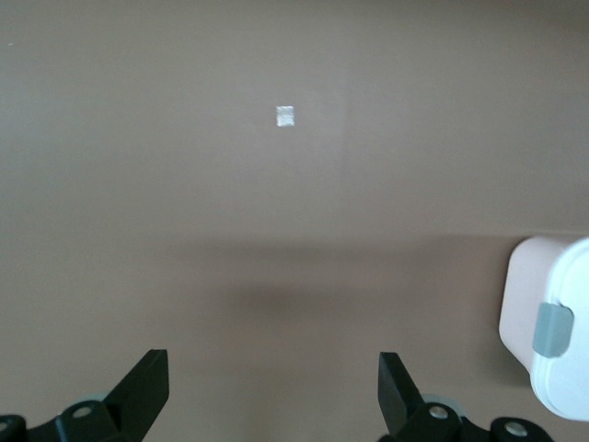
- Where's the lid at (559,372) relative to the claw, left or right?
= right
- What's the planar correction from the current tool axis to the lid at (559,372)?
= Right 334 millimetres, then down 144 millimetres.
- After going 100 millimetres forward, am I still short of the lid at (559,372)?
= Yes.
